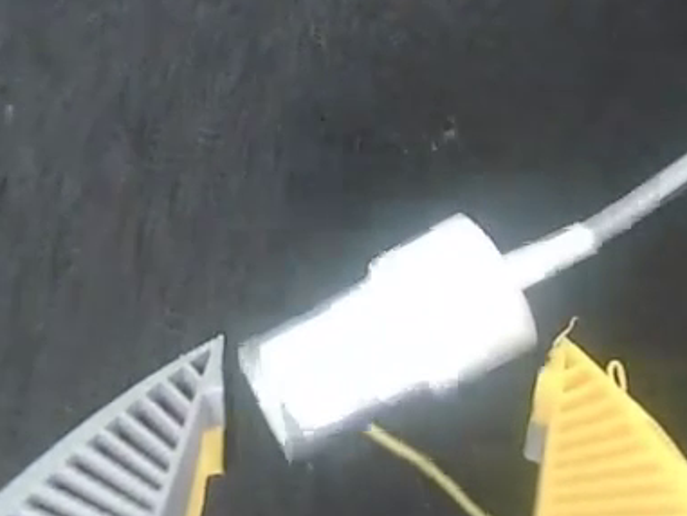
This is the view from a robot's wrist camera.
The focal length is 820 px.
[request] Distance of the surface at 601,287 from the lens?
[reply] ~14.9 cm
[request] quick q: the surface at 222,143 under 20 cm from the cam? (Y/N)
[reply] Y
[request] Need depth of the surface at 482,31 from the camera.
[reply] ~13.0 cm
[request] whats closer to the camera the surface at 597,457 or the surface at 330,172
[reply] the surface at 597,457
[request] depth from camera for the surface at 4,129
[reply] ~13.1 cm
